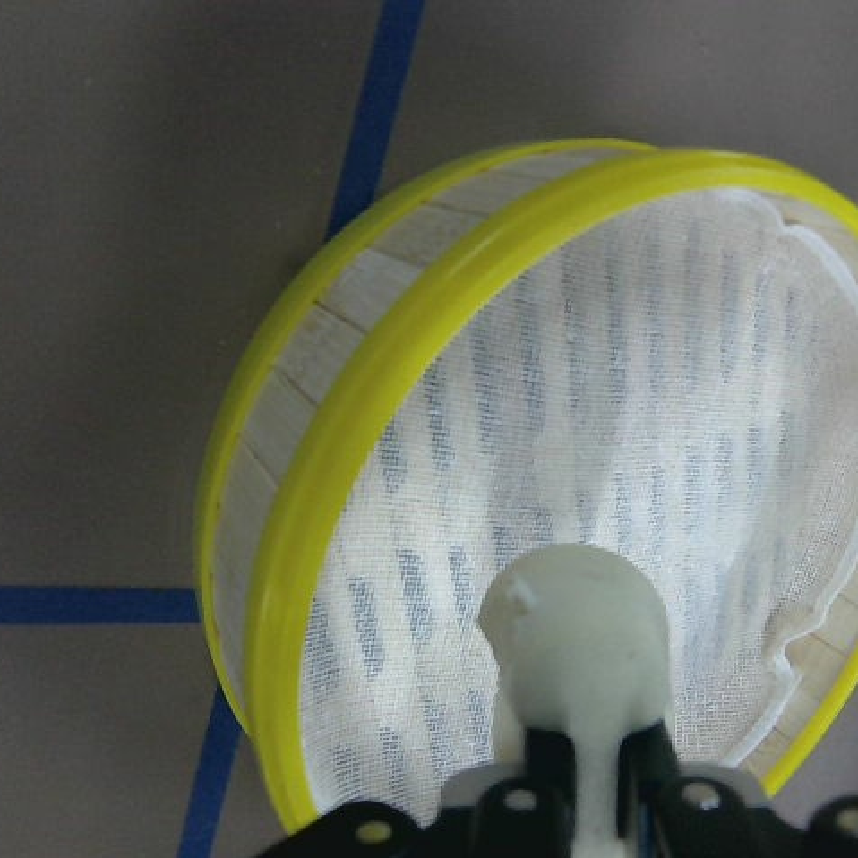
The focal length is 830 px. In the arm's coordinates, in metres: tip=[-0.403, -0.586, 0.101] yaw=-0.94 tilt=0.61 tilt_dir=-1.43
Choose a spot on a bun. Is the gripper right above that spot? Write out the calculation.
Bun: pixel (584, 636)
Going straight down, the gripper lands at: (432, 572)
Gap right in the picture ≈ -0.004 m
Gap up in the picture ≈ 0.025 m (measured parallel to the ground, though from here the point appears below the landing spot)
Picture right, in the arm's axes = (cos(yaw), sin(yaw)) = (cos(-0.94), sin(-0.94)) = (0.590, -0.808)
Picture up, in the arm's axes = (-sin(yaw), cos(yaw)) = (0.808, 0.590)
Move = gap right × picture right + gap up × picture up = -0.004 × (0.590, -0.808) + 0.025 × (0.808, 0.590) = (0.018, 0.018) m
Goal = tip + move = (-0.403, -0.586) + (0.018, 0.018) = (-0.385, -0.568) m
Distance to move = √(0.018² + 0.018²) = 0.025 m
Lined up (within 0.02 m)? 0.025 ≥ 0.02, so no
